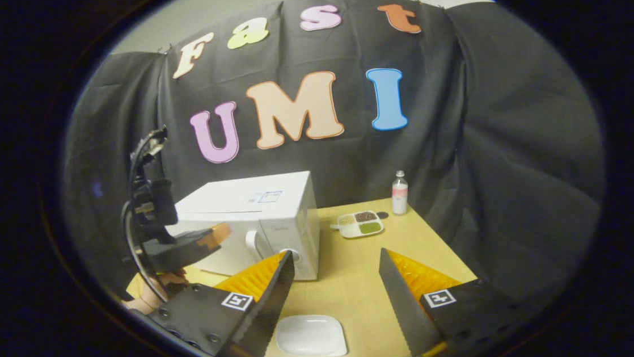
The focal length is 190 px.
Need to know how much deeper pixel x=181, y=171 is than pixel x=287, y=205. Roughly is fine.

18 in.

Which object has the greater depth, pixel x=444, y=284 or pixel x=358, y=55?

Pixel x=358, y=55.

Estimate depth: pixel x=452, y=243. Roughly is fine.

31 in.

distance pixel x=444, y=284 and pixel x=346, y=215
Roughly is fine.

26 in.

How far away from the viewer does pixel x=346, y=215 sit? Roughly is fine.

28 in.

